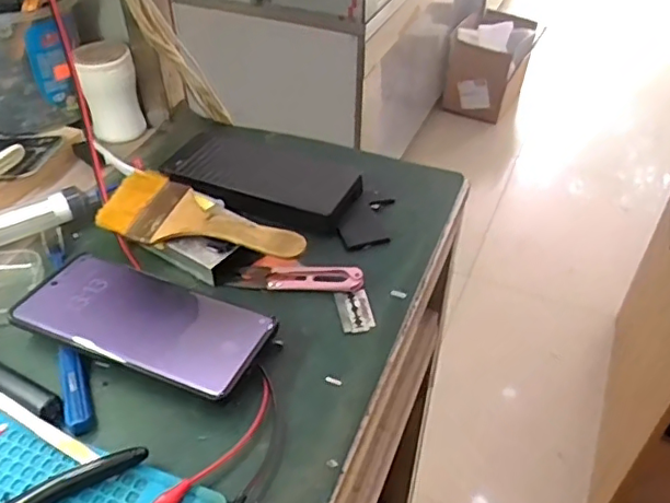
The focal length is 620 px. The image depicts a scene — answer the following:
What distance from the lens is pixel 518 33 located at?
204.8 centimetres

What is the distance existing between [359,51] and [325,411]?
92.2 cm

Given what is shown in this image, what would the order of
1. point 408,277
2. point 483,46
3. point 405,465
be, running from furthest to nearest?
point 483,46, point 405,465, point 408,277

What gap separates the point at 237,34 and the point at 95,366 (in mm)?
1094

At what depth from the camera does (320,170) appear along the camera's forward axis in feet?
1.761

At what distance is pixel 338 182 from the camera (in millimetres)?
517

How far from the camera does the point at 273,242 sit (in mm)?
452

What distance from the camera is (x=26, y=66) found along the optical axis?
549 mm

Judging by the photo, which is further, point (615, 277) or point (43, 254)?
point (615, 277)

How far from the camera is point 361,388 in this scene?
388mm

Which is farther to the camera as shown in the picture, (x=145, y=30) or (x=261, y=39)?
(x=261, y=39)

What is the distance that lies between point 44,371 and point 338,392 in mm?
205

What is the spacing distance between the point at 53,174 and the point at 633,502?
3.427ft

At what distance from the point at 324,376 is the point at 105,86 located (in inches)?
14.01

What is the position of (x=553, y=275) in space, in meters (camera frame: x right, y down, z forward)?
(0.565, 0.061, 1.598)

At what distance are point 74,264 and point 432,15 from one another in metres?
2.040

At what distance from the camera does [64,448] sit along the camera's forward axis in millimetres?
357

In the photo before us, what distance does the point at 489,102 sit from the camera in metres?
2.117

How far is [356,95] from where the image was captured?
1245 mm

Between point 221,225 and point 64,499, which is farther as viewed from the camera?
point 221,225

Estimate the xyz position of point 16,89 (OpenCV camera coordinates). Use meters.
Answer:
(-0.287, -0.147, 0.558)

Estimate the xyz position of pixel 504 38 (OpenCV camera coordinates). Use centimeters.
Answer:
(55.2, -69.5, 201.7)

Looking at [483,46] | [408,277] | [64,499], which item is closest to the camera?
[64,499]
